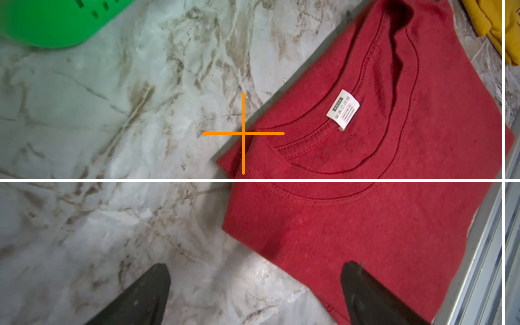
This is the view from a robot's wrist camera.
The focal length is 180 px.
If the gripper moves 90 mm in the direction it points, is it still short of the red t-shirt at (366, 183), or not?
no
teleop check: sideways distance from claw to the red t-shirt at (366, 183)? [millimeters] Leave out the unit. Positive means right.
91
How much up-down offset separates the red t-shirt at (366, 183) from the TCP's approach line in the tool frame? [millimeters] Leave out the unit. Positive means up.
8
